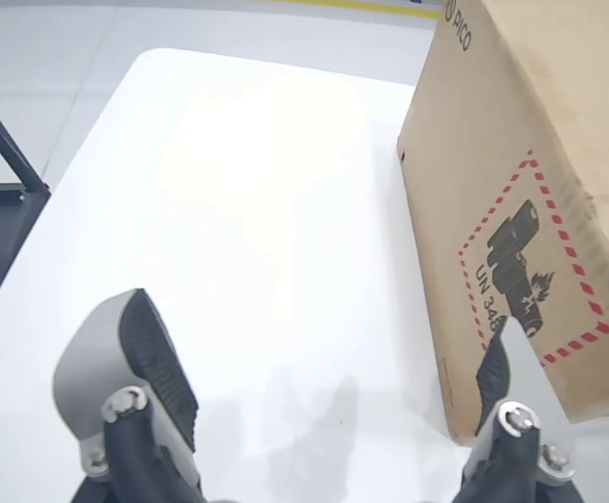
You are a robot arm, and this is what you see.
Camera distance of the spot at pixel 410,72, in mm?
about 1634 mm
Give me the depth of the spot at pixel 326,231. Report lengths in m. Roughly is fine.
about 0.32 m
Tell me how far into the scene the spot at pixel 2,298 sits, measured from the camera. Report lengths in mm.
about 258 mm
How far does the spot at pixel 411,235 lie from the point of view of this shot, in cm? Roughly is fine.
about 33 cm
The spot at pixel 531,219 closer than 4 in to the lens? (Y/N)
N
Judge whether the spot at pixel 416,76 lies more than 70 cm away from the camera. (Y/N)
Y
